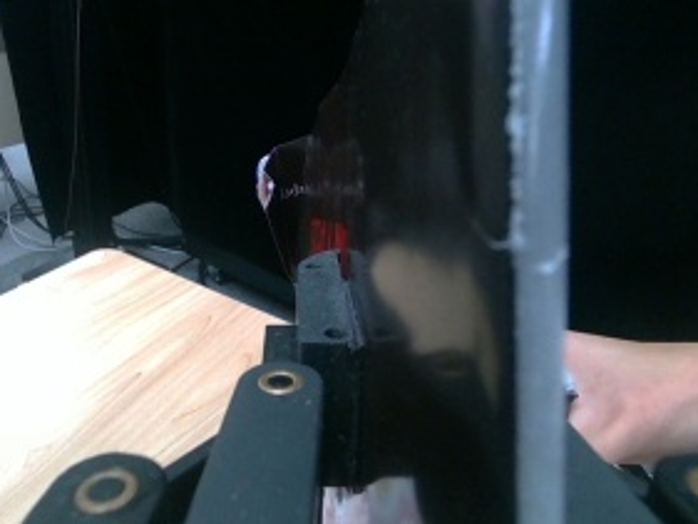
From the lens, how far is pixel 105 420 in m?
0.385

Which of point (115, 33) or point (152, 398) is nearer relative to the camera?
point (152, 398)

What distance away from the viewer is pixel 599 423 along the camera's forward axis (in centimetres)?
24.7

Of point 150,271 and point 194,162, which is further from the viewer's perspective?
point 194,162

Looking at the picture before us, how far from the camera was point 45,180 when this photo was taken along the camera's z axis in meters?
1.342

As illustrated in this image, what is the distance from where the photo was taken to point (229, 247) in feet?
5.168

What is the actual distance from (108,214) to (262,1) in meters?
0.739

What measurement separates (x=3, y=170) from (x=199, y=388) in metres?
1.576

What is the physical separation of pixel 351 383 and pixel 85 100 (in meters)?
1.438

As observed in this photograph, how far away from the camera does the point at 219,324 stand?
50.9 centimetres

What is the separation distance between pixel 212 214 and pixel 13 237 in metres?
0.711

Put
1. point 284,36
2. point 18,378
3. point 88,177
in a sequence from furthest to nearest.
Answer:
point 88,177 → point 284,36 → point 18,378

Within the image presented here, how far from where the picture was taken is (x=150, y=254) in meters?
1.643

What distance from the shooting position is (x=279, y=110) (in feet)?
4.193

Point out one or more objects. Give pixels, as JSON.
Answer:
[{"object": "glossy cover", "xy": [435, 279]}]

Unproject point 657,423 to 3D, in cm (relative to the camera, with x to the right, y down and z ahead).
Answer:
(13.9, 7.4, 25.7)

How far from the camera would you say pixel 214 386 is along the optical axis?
0.437 m

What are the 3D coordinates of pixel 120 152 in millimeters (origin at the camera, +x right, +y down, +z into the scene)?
(-637, -304, 1447)
